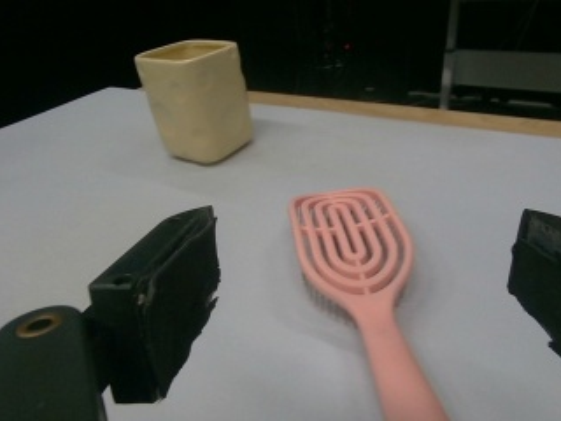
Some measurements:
Question: Which is safer from a crop that removes the top part of the photo, the cup at (190, 74) or the brush handle at (409, 400)?
A: the cup
B: the brush handle
Answer: B

Question: So that the arms' paths don't cross, which object should the left-hand arm in the image handle, the pink plastic hairbrush at (353, 241) or the cup at (190, 74)?
A: the cup
B: the pink plastic hairbrush
Answer: A

Question: If this photo were placed immediately to the right of another photo, would the brush handle at (409, 400) be closer to the join than to this photo's outer edge?
A: no
B: yes
Answer: A

Question: If a sensor reports each object's distance from the lens in meters, which reading would be higher, the brush handle at (409, 400) or the pink plastic hairbrush at (353, 241)?
A: the pink plastic hairbrush
B: the brush handle
Answer: A

Question: Would the pink plastic hairbrush at (353, 241) have to shift left in the image to move horizontally toward the cup at (190, 74)?
A: yes
B: no
Answer: A

Question: Does reaching the cup at (190, 74) with the camera take a longer move than reaching the brush handle at (409, 400)?
A: yes
B: no
Answer: A

